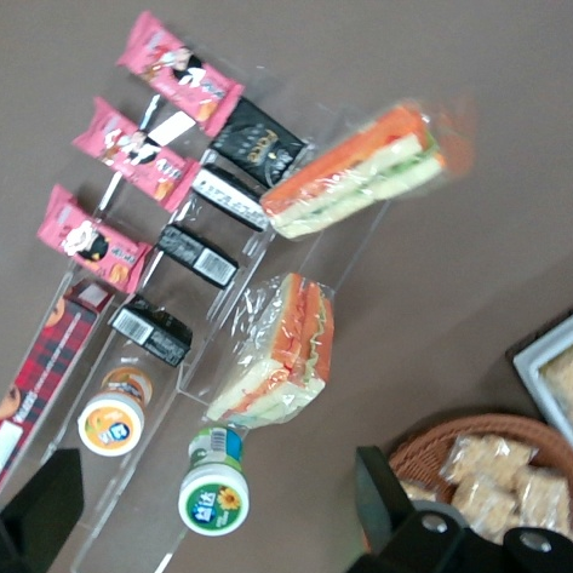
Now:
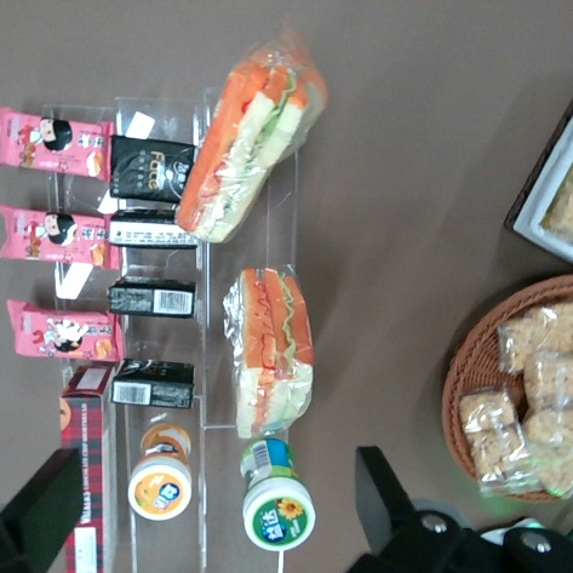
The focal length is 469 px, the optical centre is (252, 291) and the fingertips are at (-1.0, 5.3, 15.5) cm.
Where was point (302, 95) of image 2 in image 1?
[444, 156]
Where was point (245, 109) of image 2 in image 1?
[390, 141]
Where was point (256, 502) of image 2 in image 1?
[202, 479]
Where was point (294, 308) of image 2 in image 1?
[325, 328]
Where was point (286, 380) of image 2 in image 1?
[295, 386]
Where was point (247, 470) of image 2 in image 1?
[199, 448]
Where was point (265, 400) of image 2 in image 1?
[261, 394]
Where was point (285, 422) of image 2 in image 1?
[255, 421]
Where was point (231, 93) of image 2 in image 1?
[389, 122]
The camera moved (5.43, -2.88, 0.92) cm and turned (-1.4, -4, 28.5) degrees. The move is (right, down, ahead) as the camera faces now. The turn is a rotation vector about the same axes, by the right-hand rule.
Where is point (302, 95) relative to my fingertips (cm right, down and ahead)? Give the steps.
In image 1: (444, 156)
Lens distortion: small
Corrected for the turn = (444, 156) rotated by (1.4, 4, -28.5) degrees = (389, 54)
Parallax in x = 389 - 302 = 87 px
Pixels from centre = 389 - 252 = 137 px
Depth = (focal length * move right - pixels from centre * move ahead) / parallax = (469 * 5.43 - 137 * 0.92) / 87 = (2546.67 - 126.04) / 87 = 2420.63 / 87 = 27.8 cm
Right of the camera = (x - centre x) * depth / focal length = (302 - 252) * 27.8 / 469 = 3.0 cm
Down from the camera = (y - centre y) * depth / focal length = (95 - 291) * 27.8 / 469 = -11.6 cm
From the fingertips = (right, down, depth) - fingertips = (3.0, -11.6, 27.8) - (-1.0, 5.3, 15.5) = (4.0, -16.9, 12.3) cm
If I closed now, would that point be between the fingertips? no
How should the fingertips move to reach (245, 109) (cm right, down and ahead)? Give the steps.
In image 1: (390, 141)
Lens distortion: small
Corrected for the turn = (390, 141) rotated by (1.4, 4, -28.5) degrees = (332, 69)
Parallax in x = 332 - 245 = 87 px
Pixels from centre = 332 - 252 = 80 px
Depth = (focal length * move right - pixels from centre * move ahead) / parallax = (469 * 5.43 - 80 * 0.92) / 87 = (2546.67 - 73.6) / 87 = 2473.07 / 87 = 28.4 cm
Right of the camera = (x - centre x) * depth / focal length = (245 - 252) * 28.4 / 469 = -0.4 cm
Down from the camera = (y - centre y) * depth / focal length = (109 - 291) * 28.4 / 469 = -11.0 cm
From the fingertips = (right, down, depth) - fingertips = (-0.4, -11.0, 28.4) - (-1.0, 5.3, 15.5) = (0.6, -16.3, 12.9) cm
If I closed now, would that point be between the fingertips? no
